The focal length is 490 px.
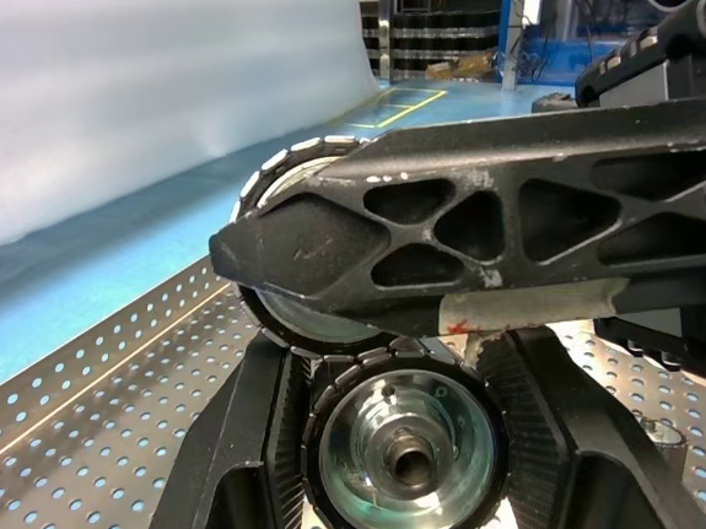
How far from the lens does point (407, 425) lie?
0.072 m

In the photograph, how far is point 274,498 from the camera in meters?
0.062

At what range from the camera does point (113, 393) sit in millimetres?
315

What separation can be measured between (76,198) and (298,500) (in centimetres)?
61.6

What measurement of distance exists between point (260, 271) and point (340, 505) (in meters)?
0.040

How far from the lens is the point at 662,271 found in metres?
0.063

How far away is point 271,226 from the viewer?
0.060 metres

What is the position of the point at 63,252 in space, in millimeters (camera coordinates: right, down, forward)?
(-299, -13, 491)

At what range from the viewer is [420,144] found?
0.061 meters

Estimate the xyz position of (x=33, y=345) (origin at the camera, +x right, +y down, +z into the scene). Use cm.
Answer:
(-24.3, 6.2, 36.1)

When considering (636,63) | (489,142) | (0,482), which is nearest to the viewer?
(489,142)

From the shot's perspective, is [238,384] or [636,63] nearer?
[238,384]

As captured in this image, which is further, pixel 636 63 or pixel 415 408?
pixel 636 63

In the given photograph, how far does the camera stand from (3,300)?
415 millimetres

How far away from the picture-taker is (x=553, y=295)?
0.065m

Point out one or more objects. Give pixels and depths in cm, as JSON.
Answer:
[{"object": "metal roller", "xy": [403, 455], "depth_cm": 7.3}]

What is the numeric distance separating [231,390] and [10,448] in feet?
0.944

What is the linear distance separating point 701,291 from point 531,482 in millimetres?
35
